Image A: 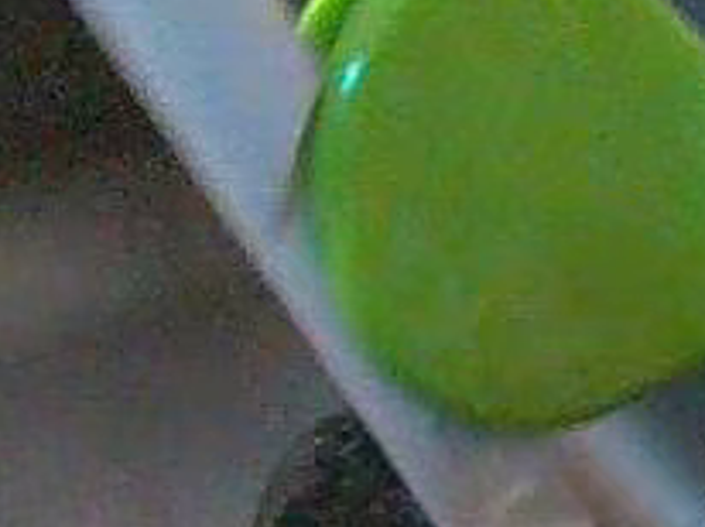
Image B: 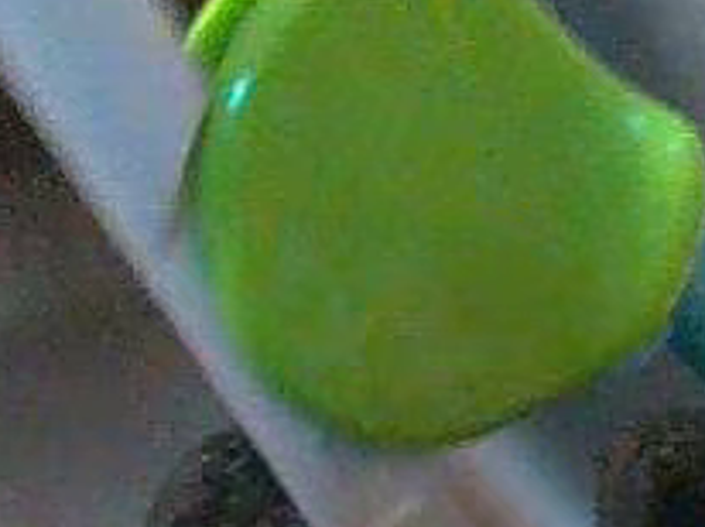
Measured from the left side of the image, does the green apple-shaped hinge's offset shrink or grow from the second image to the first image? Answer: Grow.
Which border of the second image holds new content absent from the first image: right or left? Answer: Right.
